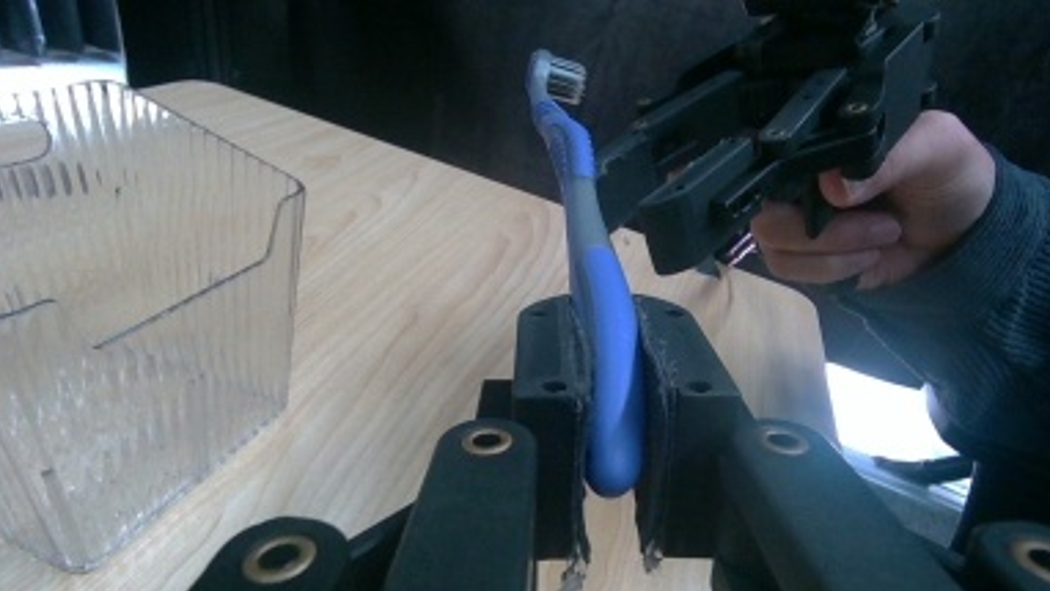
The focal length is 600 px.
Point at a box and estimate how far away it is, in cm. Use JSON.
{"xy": [133, 226], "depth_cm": 24.5}
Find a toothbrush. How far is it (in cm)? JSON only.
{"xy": [570, 160], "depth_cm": 13.4}
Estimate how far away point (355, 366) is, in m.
0.298
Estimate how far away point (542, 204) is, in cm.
52.2
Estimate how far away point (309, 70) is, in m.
1.252
